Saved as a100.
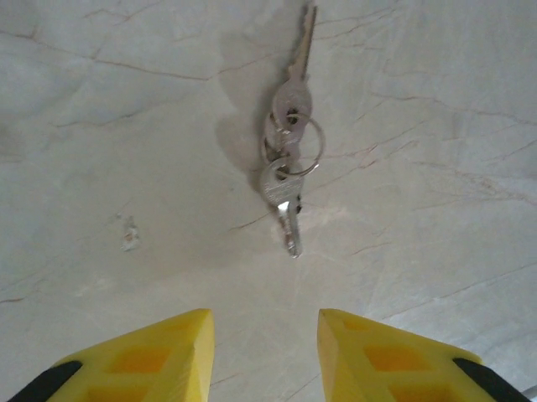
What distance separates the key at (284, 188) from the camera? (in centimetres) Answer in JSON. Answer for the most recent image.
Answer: {"estimate_cm": 11.5}
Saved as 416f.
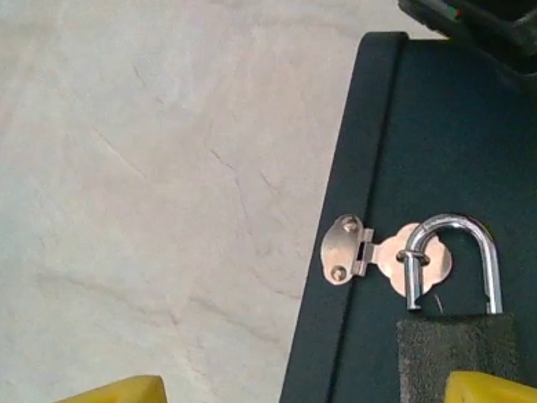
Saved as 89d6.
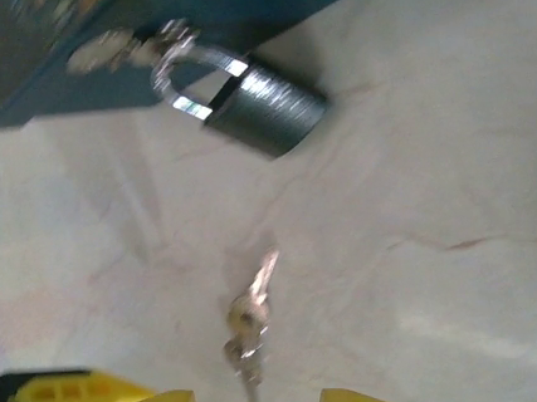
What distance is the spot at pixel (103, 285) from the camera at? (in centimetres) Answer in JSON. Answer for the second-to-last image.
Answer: {"estimate_cm": 37.1}
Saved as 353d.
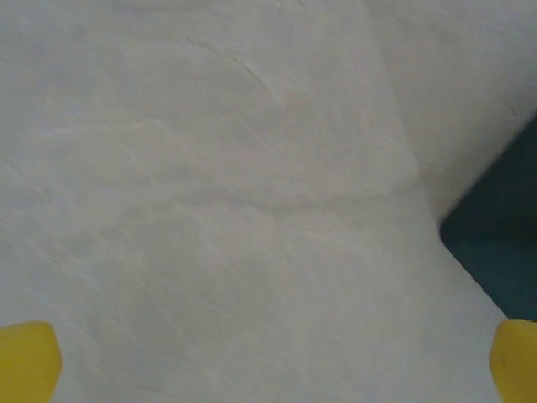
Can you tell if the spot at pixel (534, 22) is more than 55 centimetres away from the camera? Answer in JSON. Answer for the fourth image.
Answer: {"estimate": false}
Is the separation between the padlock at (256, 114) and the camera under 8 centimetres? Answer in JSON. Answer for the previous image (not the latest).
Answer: {"estimate": false}
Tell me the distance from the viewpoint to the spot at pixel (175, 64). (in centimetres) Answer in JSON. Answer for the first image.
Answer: {"estimate_cm": 9.5}
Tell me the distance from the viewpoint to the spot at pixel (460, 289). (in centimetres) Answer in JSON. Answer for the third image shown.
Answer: {"estimate_cm": 14.2}
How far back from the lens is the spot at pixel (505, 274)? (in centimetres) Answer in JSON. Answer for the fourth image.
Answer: {"estimate_cm": 22.0}
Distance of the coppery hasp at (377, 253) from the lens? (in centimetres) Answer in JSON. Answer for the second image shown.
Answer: {"estimate_cm": 16.9}
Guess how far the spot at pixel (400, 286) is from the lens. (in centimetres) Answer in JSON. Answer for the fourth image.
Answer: {"estimate_cm": 24.4}
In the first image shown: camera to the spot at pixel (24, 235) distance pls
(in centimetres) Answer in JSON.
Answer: {"estimate_cm": 9.6}
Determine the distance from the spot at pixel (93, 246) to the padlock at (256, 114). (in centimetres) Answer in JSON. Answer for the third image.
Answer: {"estimate_cm": 18.5}
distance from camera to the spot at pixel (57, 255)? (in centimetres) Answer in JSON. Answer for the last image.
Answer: {"estimate_cm": 20.7}
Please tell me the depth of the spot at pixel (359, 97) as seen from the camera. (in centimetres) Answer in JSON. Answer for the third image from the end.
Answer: {"estimate_cm": 19.2}
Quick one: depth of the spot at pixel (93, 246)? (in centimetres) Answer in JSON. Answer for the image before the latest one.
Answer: {"estimate_cm": 29.6}
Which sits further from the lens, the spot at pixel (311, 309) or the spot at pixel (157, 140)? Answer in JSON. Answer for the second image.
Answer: {"estimate": "spot at pixel (157, 140)"}
